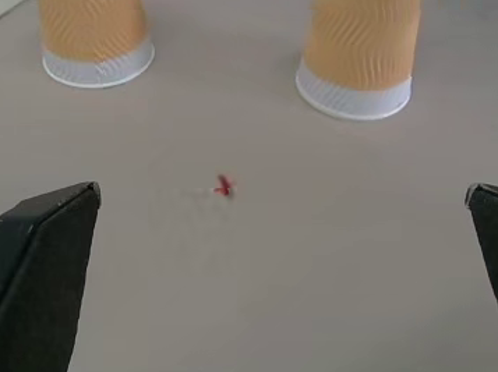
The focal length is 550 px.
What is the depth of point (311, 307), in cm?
23.3
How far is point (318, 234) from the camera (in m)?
0.26
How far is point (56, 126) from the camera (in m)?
0.31
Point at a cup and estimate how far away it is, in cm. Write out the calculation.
Location: (356, 67)
Endpoints: (313, 20), (416, 32)
Size in pixels = √((416 − 313)² + (32 − 20)²) = 104 px
Physical size ≈ 5.9 cm
Depth = focal length × physical size ÷ size in pixels = 550 × 5.9 ÷ 104 = 31.2 cm
